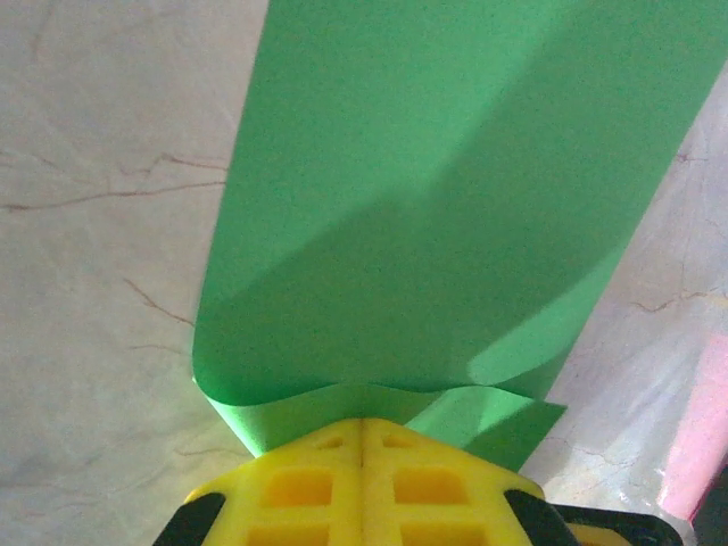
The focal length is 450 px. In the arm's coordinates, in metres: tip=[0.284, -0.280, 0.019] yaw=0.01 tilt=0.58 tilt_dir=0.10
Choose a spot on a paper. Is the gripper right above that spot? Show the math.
Paper: pixel (456, 205)
Going straight down, the gripper lands at: (356, 437)
Error right in the picture ≈ 0.021 m
Error up in the picture ≈ 0.047 m
Picture right, in the arm's axes = (cos(yaw), sin(yaw)) = (cos(0.01), sin(0.01)) = (1.000, 0.010)
Picture up, in the arm's axes = (-sin(yaw), cos(yaw)) = (-0.010, 1.000)
Move = error right × picture right + error up × picture up = 0.021 × (1.000, 0.010) + 0.047 × (-0.010, 1.000) = (0.021, 0.047) m
Target = tip + move = (0.284, -0.280) + (0.021, 0.047) = (0.305, -0.233) m
Length of the move = √(0.021² + 0.047²) = 0.051 m
Lined up (within 0.02 m)? 0.051 ≥ 0.02, so no
